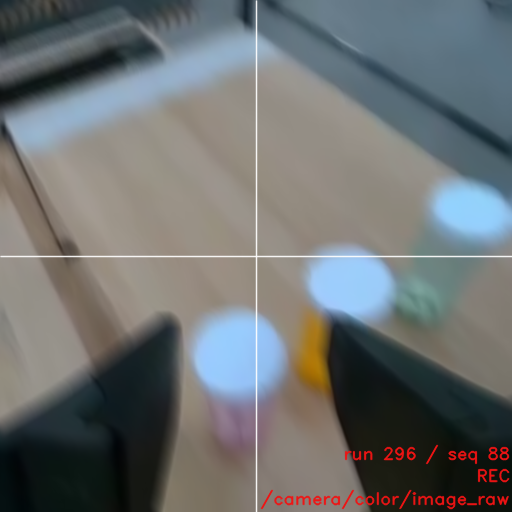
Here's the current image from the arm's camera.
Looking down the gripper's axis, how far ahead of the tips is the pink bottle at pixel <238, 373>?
1.0 cm
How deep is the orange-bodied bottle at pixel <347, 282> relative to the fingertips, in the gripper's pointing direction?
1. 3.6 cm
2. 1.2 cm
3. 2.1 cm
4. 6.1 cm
1
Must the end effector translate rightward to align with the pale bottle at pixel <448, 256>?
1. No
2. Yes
2
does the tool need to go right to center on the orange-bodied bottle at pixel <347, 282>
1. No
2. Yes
2
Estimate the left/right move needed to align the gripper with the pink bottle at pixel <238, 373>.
Left 0.3 cm
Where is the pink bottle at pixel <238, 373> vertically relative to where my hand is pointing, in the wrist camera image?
Down 1.7 cm
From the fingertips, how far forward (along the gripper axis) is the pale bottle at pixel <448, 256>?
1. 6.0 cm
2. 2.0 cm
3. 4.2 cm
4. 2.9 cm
1
